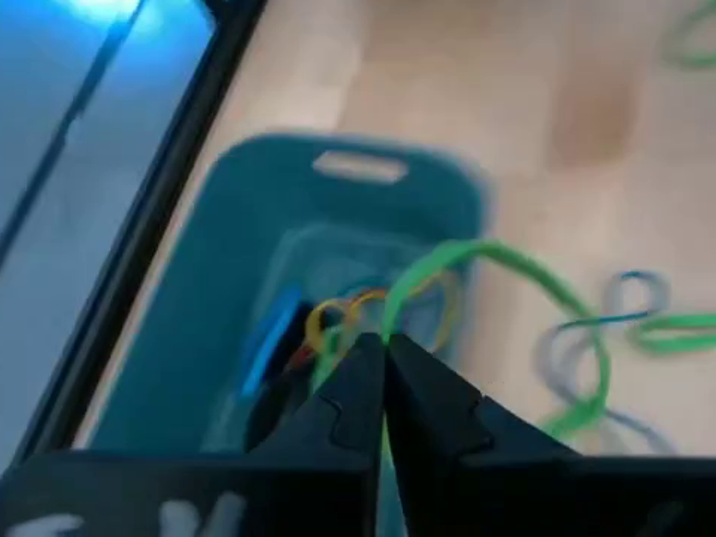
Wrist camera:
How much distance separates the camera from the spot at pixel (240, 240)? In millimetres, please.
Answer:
About 284 mm.
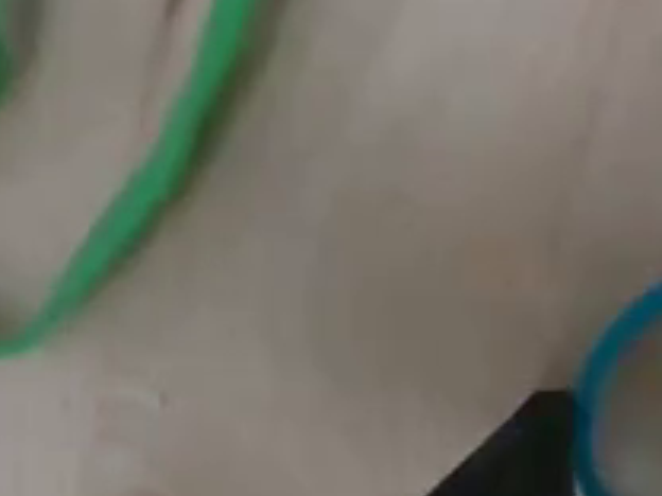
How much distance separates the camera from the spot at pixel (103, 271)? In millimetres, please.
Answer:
About 110 mm.
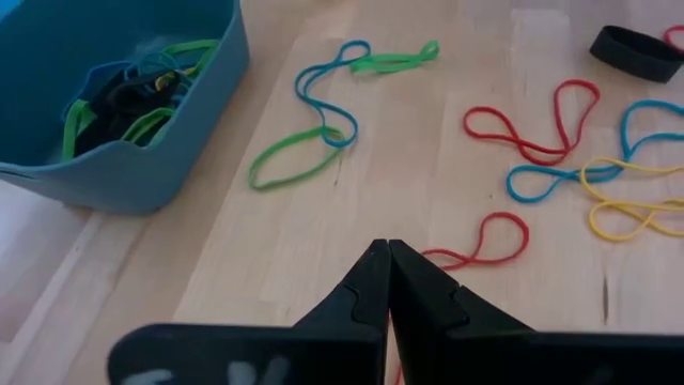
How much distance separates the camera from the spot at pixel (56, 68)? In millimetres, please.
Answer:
About 265 mm.
